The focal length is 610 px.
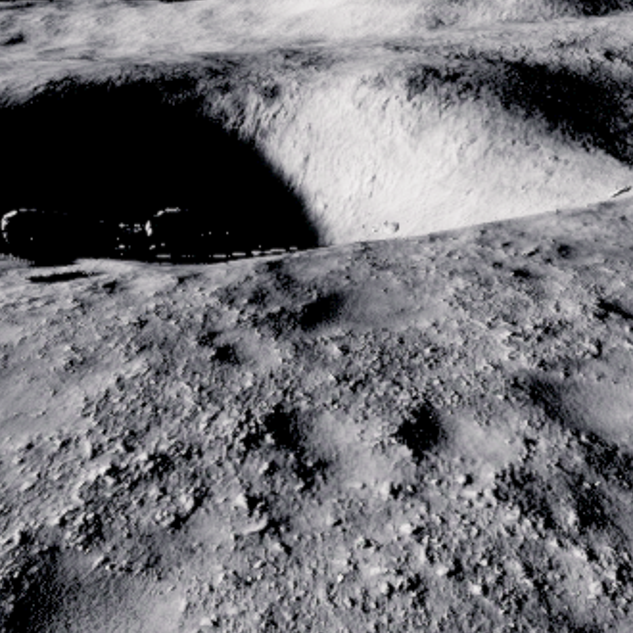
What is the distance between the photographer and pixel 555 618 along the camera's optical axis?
3.21 metres

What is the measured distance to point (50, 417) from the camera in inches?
184

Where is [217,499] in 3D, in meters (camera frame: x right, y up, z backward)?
(-0.66, -1.21, -3.89)

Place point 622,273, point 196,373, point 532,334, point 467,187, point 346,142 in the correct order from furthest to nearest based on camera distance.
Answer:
point 346,142, point 467,187, point 622,273, point 532,334, point 196,373

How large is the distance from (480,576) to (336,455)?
4.27ft

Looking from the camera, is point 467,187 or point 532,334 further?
point 467,187

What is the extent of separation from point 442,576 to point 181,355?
322cm

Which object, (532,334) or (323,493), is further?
(532,334)

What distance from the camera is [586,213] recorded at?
36.8ft

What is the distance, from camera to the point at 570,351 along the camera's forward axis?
5.97m

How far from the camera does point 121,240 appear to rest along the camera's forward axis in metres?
10.9

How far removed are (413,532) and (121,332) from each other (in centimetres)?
372

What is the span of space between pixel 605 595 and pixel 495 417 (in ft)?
5.61

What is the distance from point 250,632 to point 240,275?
5.26 m

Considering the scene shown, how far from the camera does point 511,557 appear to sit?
3587 millimetres

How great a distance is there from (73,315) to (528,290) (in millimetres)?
5138

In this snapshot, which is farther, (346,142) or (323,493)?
(346,142)

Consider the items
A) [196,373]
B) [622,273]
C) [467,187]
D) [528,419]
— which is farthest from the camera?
[467,187]

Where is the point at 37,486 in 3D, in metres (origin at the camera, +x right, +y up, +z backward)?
(-1.92, -1.17, -3.91)

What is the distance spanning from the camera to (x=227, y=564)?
11.1ft

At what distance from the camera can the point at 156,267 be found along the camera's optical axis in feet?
30.4

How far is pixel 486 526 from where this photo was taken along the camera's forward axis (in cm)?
381

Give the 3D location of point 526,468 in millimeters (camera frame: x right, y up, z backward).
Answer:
(1417, -1069, -4351)
